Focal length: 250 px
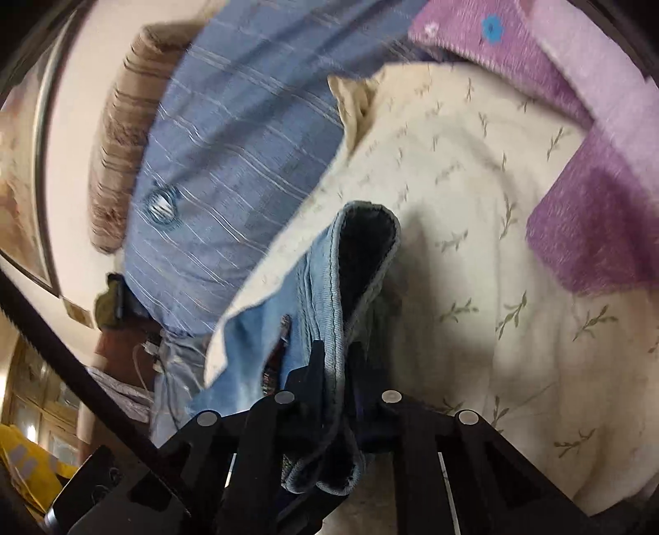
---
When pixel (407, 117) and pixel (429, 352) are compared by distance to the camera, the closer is pixel (429, 352).
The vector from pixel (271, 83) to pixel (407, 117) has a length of 0.232 m.
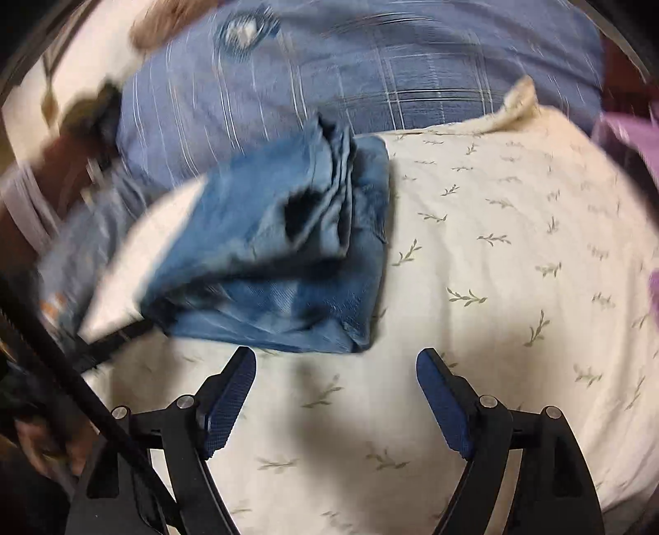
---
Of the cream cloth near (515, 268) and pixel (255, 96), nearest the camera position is the cream cloth near (515, 268).
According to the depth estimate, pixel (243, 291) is 0.130 m from the camera.
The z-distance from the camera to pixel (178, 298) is 0.161 m.
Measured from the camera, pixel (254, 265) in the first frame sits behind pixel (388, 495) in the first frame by 0.424 m.
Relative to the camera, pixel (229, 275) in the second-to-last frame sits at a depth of 0.567 m.
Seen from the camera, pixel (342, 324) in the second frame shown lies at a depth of 0.127 m.
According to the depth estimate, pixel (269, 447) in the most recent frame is 0.121 m from the camera.
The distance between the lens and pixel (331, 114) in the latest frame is 0.356 m.
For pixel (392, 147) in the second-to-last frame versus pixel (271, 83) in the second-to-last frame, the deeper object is pixel (271, 83) in the second-to-last frame.
